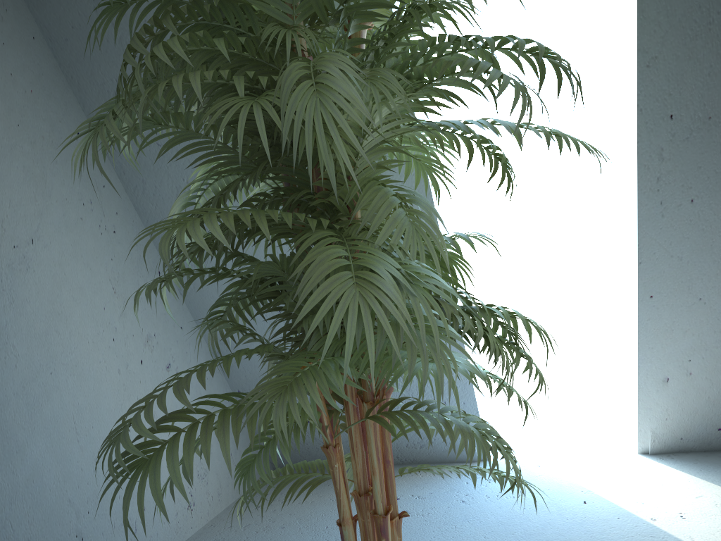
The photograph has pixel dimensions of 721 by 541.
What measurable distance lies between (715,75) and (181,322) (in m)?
2.09

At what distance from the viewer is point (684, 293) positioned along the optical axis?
227cm

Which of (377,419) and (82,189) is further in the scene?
(82,189)

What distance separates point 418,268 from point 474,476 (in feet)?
2.39

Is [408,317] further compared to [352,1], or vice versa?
[352,1]

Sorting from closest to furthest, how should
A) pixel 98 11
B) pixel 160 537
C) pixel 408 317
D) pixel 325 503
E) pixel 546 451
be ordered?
1. pixel 408 317
2. pixel 98 11
3. pixel 160 537
4. pixel 325 503
5. pixel 546 451

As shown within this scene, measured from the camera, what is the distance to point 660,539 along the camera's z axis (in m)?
1.96

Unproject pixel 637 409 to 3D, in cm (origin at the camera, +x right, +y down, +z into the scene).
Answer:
(118, 59, 266)

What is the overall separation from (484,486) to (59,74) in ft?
7.39

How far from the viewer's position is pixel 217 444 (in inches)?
109

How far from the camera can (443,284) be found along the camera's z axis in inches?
33.3

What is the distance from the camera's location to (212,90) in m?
1.23

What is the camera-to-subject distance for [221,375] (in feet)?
9.39

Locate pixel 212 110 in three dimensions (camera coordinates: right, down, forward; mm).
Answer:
(-207, -223, 875)

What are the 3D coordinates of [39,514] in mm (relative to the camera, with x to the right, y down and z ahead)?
(-906, 689, 1764)

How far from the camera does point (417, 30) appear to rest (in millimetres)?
1082

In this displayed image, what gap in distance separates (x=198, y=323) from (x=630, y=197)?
179cm

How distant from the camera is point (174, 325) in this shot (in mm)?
2545

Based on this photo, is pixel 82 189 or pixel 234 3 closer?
pixel 234 3

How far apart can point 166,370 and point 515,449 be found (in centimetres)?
171

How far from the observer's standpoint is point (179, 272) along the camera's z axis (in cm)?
127

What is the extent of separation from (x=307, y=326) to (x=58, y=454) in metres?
1.29

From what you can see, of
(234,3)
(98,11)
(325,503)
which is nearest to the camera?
(234,3)
